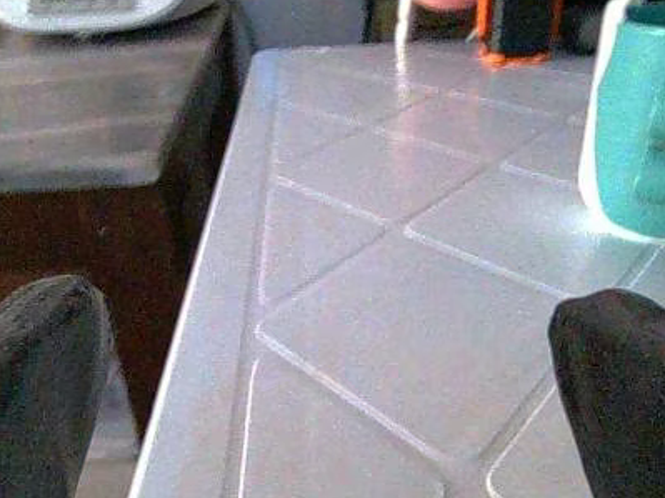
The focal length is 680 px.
Work out how far point column 619, row 27 is from the camera's viewpoint. A rough figure will do. Write numbers in words. Answer: Two hundred ninety-six millimetres
Work out how far point column 457, row 252 is from the camera's viewpoint. A rough figure will do. Write numbers in words. Answer: Three hundred twenty-four millimetres
Work out how far point column 245, row 159 is from the camera's viewpoint. A rough figure will do. Write numbers in words. Answer: Four hundred fifty millimetres
Work out how far point column 137, row 194 is from the camera's viewpoint. A rough figure will do. Write numbers in words. Answer: Four hundred fifty-six millimetres
